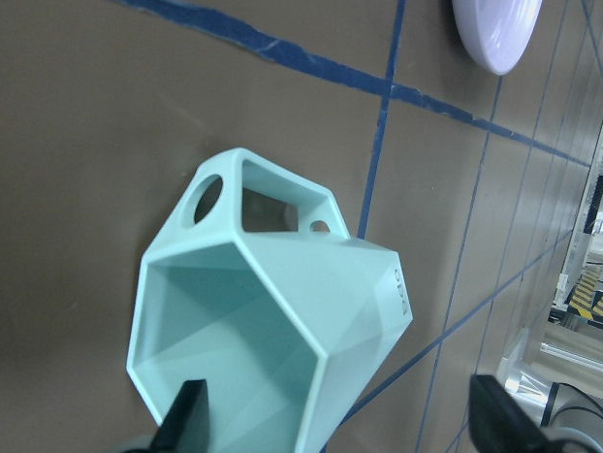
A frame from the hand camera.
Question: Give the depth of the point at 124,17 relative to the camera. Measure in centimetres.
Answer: about 13.4 cm

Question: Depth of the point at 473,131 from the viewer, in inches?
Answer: about 16.9 in

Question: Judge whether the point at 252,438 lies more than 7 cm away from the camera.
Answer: yes

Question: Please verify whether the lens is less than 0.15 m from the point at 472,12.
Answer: no

